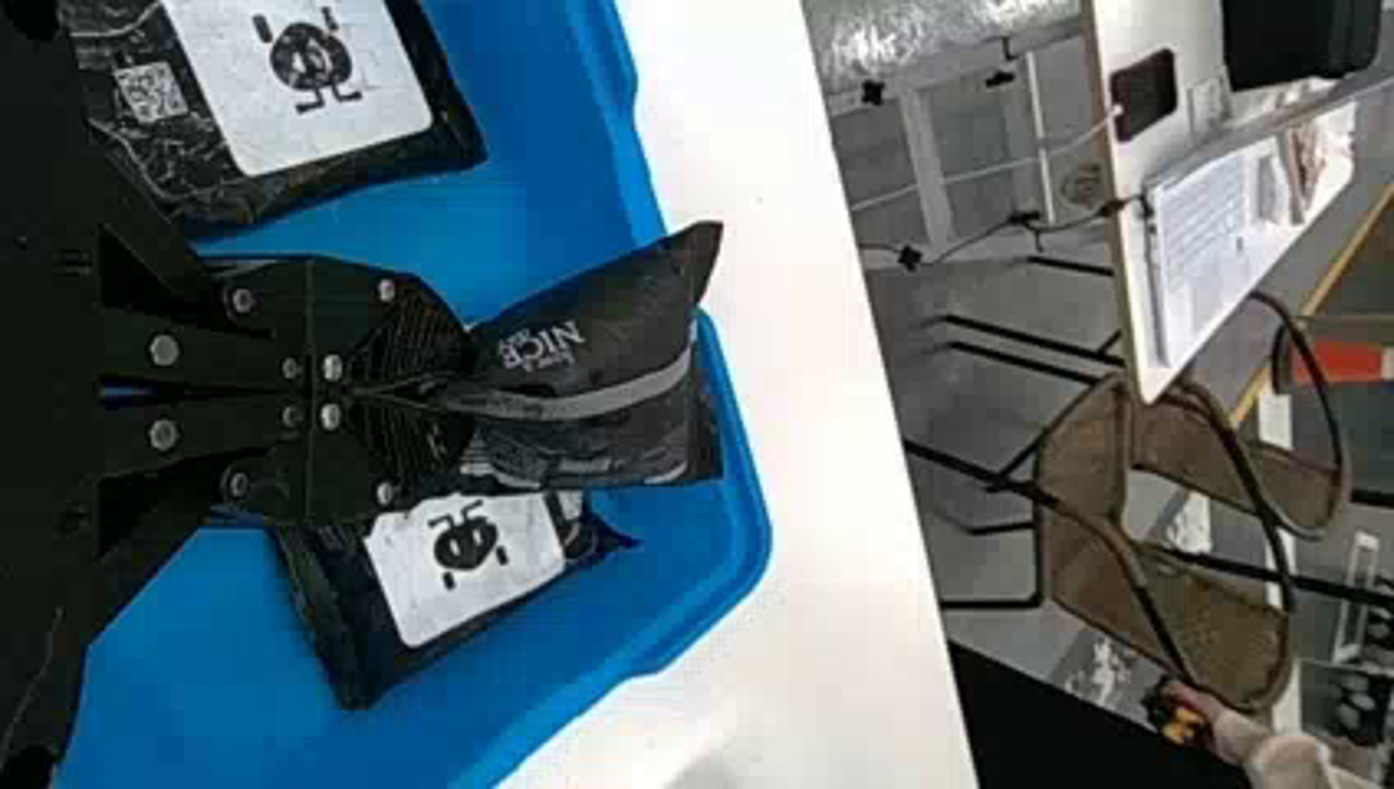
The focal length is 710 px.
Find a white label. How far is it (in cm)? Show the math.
Location: (304, 64)
Opposite edges: (206, 91), (399, 36)
Apparent size = √((399 − 206)² + (91 − 36)²) = 201 px
True size ≈ 6.5 cm
Distance = focal length × true size ÷ apparent size = 710 × 6.5 ÷ 201 = 23.0 cm
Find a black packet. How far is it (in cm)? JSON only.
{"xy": [274, 110], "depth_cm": 21.9}
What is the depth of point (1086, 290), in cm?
234.7
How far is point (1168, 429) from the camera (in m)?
1.771
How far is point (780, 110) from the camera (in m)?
0.400
